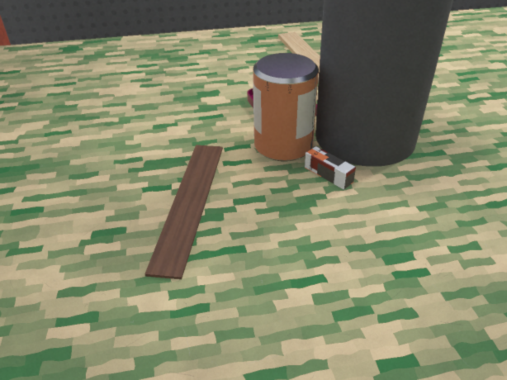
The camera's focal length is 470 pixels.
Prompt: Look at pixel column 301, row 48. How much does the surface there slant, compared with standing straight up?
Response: ~90 deg

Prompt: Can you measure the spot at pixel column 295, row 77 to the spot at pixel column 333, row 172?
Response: ~11.3 centimetres

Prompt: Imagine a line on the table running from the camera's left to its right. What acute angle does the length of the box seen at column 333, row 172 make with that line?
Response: ~46 deg

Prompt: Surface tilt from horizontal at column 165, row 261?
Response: ~0 deg

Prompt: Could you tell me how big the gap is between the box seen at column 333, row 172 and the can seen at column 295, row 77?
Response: ~1.3 centimetres

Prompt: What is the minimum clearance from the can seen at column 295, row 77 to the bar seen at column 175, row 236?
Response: ~4.0 centimetres

